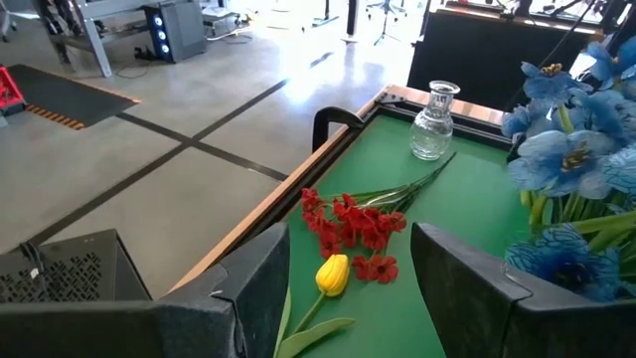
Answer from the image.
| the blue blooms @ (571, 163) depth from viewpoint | 11.6 centimetres |
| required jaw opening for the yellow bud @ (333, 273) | 4.0 centimetres |
